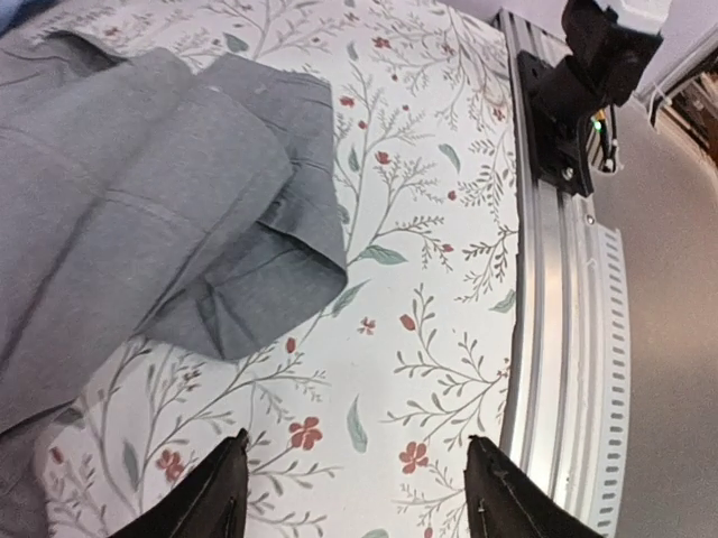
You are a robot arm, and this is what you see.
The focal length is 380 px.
the grey cloth at (168,198) range from camera - 16.4 cm
TCP correction for the grey cloth at (168,198) - 8.9 cm to the left; 4.4 cm up
